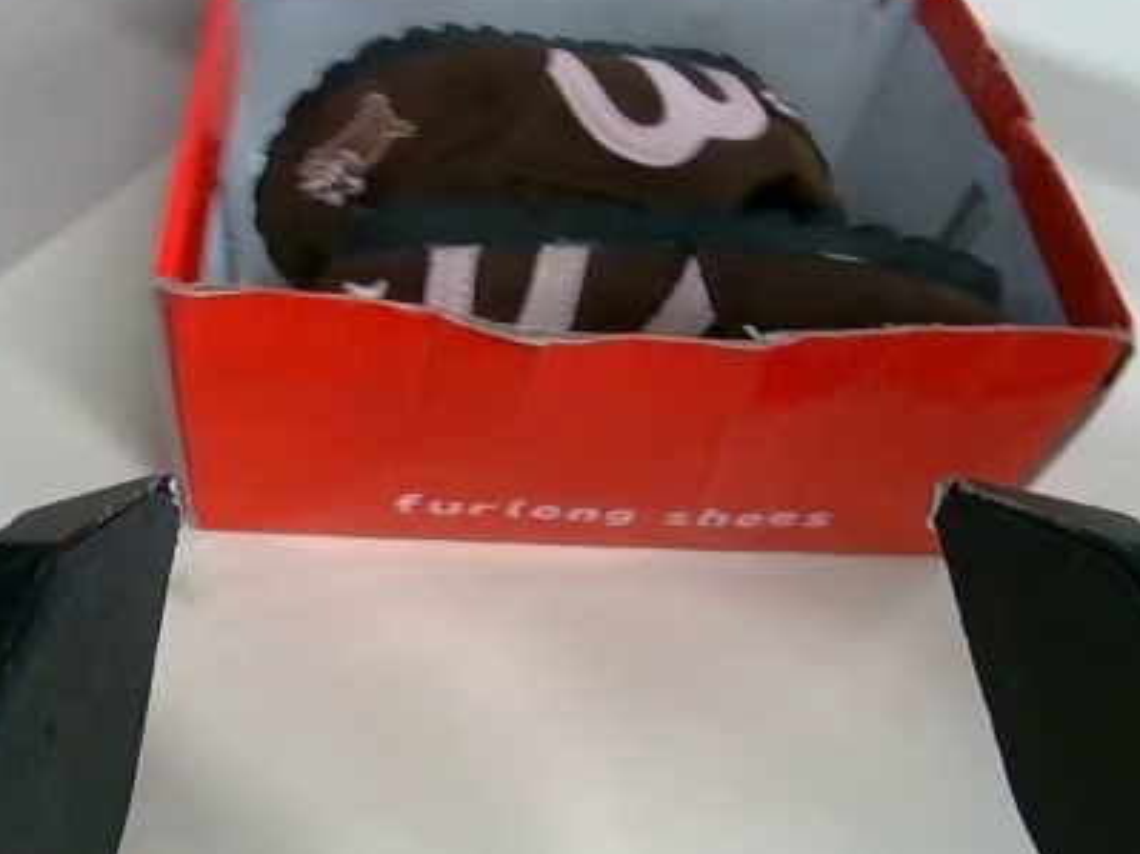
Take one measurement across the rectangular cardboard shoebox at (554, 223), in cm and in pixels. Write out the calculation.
True size ≈ 20.0 cm
Endpoints: (160, 232), (1080, 212)
Apparent size = √((1080 - 160)² + (232 - 212)²) = 920 px
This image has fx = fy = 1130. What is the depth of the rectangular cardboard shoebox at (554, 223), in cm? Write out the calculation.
Distance from the camera = focal length × true size / apparent size = 1130 × 20.0 / 920 = 24.6 cm
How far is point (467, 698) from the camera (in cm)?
25.0
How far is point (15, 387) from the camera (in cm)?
29.1
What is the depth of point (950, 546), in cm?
10.3
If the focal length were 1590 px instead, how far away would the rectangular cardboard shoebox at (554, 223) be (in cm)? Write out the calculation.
Distance from the camera = focal length × true size / apparent size = 1590 × 20.0 / 920 = 34.6 cm
